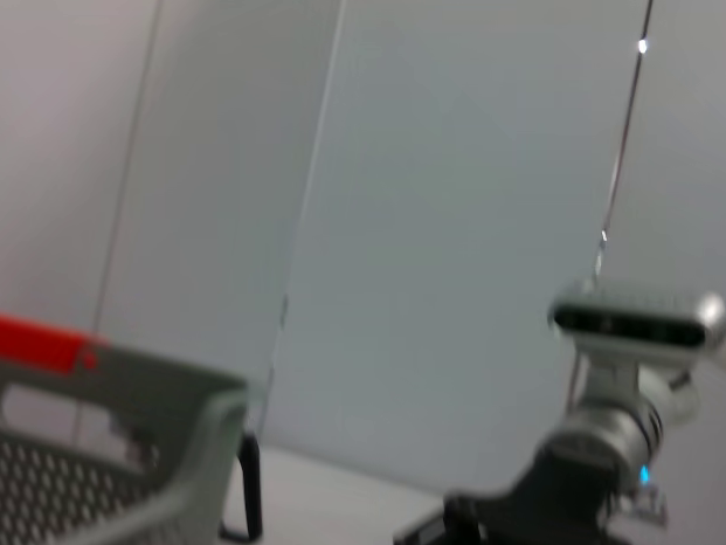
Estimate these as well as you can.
The surface at (x=54, y=430) vs the surface at (x=323, y=14), which is nearer the lens?
Answer:
the surface at (x=54, y=430)
For this image, determine the depth of the surface at (x=73, y=312).
Answer:
approximately 58 centimeters
What's the depth to the surface at (x=234, y=299)?
Answer:
approximately 83 centimeters
Please tell me the depth of the surface at (x=558, y=236) as seen from the camera.
Answer:
approximately 86 centimeters
What distance is the surface at (x=448, y=412) from the camera at?
Answer:
approximately 88 centimeters
Would you say the surface at (x=320, y=261) sits under 150 centimeters away from the camera? True or false?
Answer:
true
